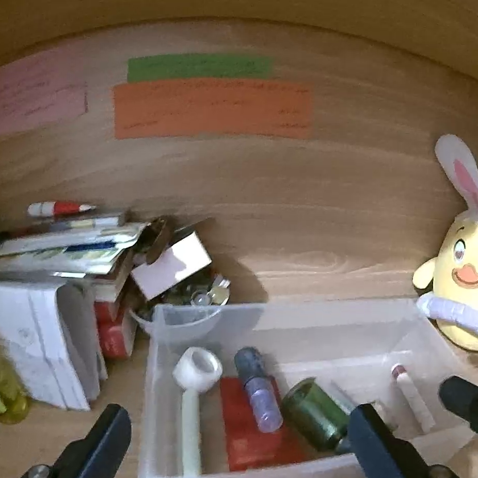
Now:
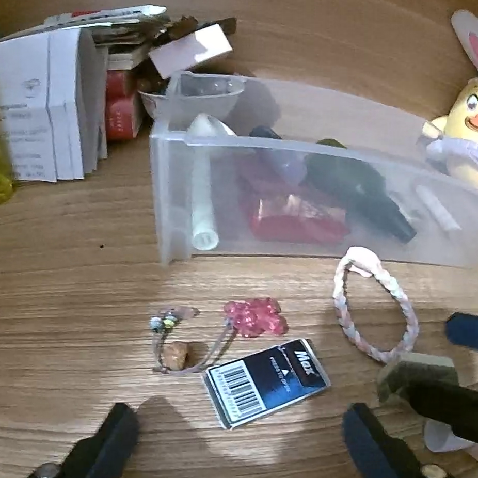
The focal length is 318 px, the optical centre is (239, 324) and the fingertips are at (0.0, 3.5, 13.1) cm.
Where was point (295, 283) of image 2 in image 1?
out of view
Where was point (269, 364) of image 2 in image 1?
out of view
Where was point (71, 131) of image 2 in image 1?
[70, 378]
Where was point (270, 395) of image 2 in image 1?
out of view
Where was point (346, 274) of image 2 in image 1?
out of view
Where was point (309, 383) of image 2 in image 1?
out of view
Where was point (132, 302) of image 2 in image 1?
out of view
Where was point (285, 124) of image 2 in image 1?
[266, 340]
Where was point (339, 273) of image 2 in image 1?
out of view
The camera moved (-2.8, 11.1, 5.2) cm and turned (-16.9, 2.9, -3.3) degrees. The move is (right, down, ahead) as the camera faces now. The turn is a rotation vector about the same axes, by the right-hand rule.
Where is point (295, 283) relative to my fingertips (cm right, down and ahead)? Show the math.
In image 1: out of view, so can't triangulate
Depth by eye ≈ 17.7 cm
Right of the camera = (x - centre x) · depth / focal length = (295 - 239) · 17.7 / 318 = 3.1 cm
Down from the camera = (y - centre y) · depth / focal length = (283 - 324) · 17.7 / 318 = -2.3 cm
Offset = (right, down, depth) - fingertips = (3.1, -2.3, 17.7) - (0.0, 3.5, 13.1) = (3.1, -5.8, 4.6) cm
Between the fingers? no
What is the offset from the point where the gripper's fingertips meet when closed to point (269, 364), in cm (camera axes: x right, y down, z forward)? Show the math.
In image 1: out of view, so can't triangulate
Depth by eye ≈ 13.7 cm
Right of the camera = (x - centre x) · depth / focal length = (269 - 239) · 13.7 / 318 = 1.3 cm
Down from the camera = (y - centre y) · depth / focal length = (364 - 324) · 13.7 / 318 = 1.7 cm
Offset = (right, down, depth) - fingertips = (1.3, 1.7, 13.7) - (0.0, 3.5, 13.1) = (1.3, -1.8, 0.6) cm
Between the fingers? maybe
